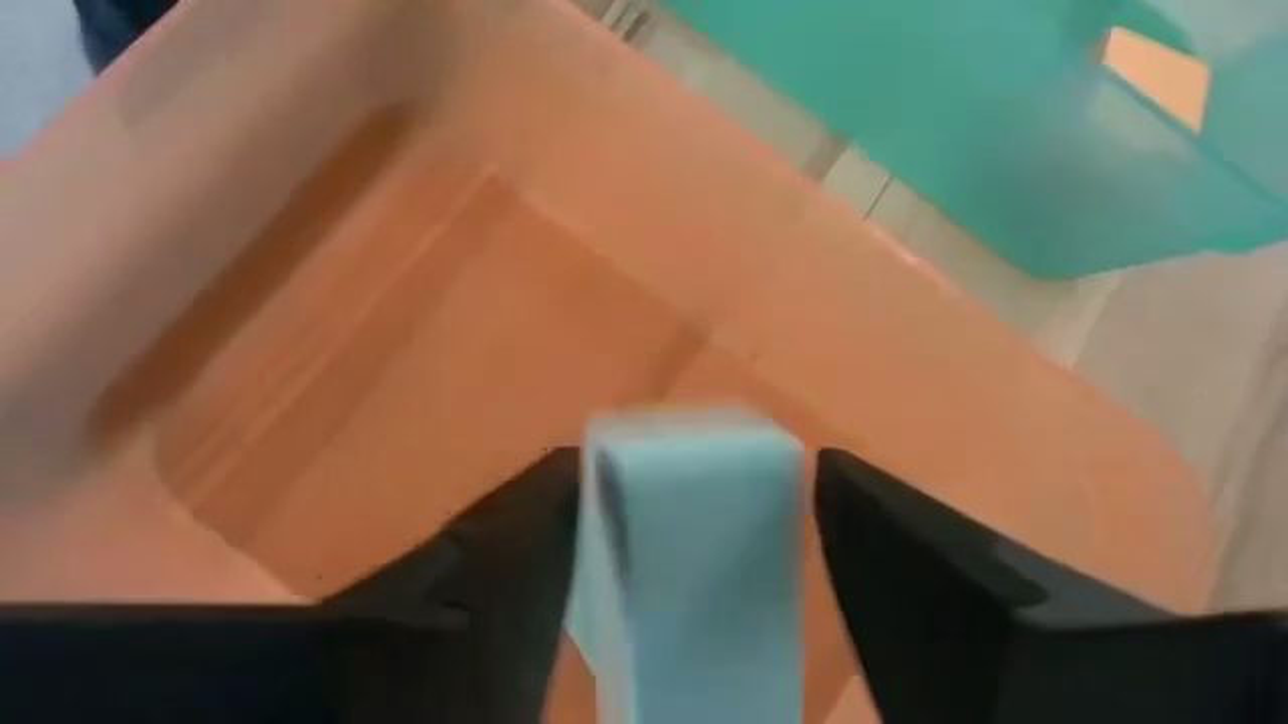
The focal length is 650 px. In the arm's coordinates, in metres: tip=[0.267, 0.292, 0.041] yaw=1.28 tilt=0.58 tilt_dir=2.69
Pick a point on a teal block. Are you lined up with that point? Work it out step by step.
Teal block: at (691, 527)
Spot straight below the gripper: (709, 482)
Error right in the picture ≈ -0.004 m
Error up in the picture ≈ -0.007 m
Picture right, in the arm's axes = (cos(yaw), sin(yaw)) = (cos(1.28), sin(1.28)) = (0.287, 0.958)
Picture up, in the arm's axes = (-sin(yaw), cos(yaw)) = (-0.958, 0.287)
Move = error right * picture right + error up * picture up = -0.004 * (0.287, 0.958) + (-0.007) * (-0.958, 0.287) = (0.006, -0.006) m
Target = tip + move = (0.267, 0.292) + (0.006, -0.006) = (0.273, 0.286) m
Length of the move = sqrt(0.006^2 + (-0.006)^2) = 0.008 m
Lined up (within 0.02 m)? 0.008 < 0.02, so yes
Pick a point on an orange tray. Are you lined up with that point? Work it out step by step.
Orange tray: at (403, 262)
Spot straight below the gripper: (709, 482)
Error right in the picture ≈ -0.067 m
Error up in the picture ≈ 0.055 m
Picture right, in the arm's axes = (cos(yaw), sin(yaw)) = (cos(1.28), sin(1.28)) = (0.287, 0.958)
Picture up, in the arm's axes = (-sin(yaw), cos(yaw)) = (-0.958, 0.287)
Move = error right * picture right + error up * picture up = -0.067 * (0.287, 0.958) + 0.055 * (-0.958, 0.287) = (-0.072, -0.048) m
Target = tip + move = (0.267, 0.292) + (-0.072, -0.048) = (0.195, 0.244) m
Length of the move = sqrt((-0.072)^2 + (-0.048)^2) = 0.087 m
Lined up (within 0.02 m)? 0.087 >= 0.02, so no
